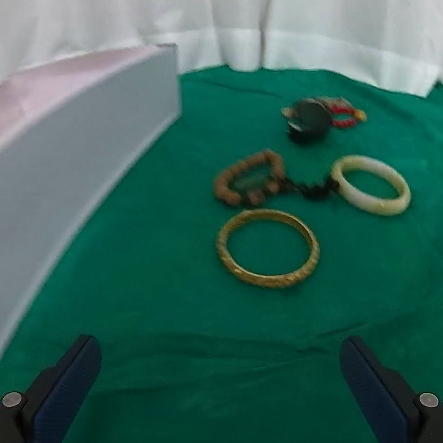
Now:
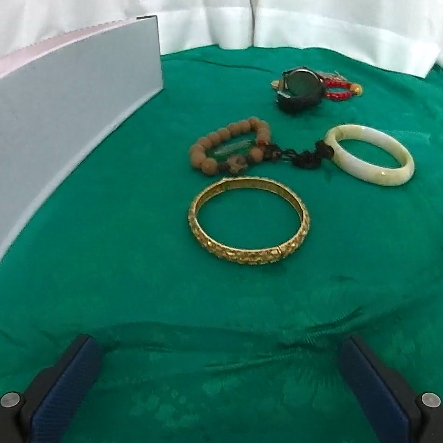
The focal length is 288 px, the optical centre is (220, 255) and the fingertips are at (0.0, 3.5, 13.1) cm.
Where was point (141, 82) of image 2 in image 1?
[162, 110]
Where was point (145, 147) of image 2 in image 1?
[170, 177]
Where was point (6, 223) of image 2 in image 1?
[48, 246]
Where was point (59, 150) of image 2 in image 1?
[92, 179]
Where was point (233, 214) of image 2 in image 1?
[254, 243]
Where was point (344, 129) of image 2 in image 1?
[348, 161]
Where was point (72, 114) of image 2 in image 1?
[103, 145]
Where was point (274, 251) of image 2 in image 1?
[290, 277]
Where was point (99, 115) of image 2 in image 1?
[126, 144]
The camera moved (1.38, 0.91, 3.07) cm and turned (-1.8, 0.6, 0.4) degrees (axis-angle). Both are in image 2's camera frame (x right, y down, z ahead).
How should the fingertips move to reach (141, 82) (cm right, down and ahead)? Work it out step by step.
In image 1: (162, 110)
Lens distortion: too large to triangulate
Depth by eye: about 26.1 cm
Right of the camera: about -8.5 cm
Down from the camera: about -18.6 cm
Offset = (right, down, depth) - fingertips = (-8.5, -18.6, 26.1) - (0.0, 3.5, 13.1) = (-8.5, -22.1, 13.0) cm
Between the fingers? no
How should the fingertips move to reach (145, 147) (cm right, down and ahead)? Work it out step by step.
In image 1: (170, 177)
Lens distortion: too large to triangulate
Depth by eye: about 21.6 cm
Right of the camera: about -6.1 cm
Down from the camera: about -8.7 cm
Offset = (right, down, depth) - fingertips = (-6.1, -8.7, 21.6) - (0.0, 3.5, 13.1) = (-6.1, -12.2, 8.5) cm
Between the fingers? no
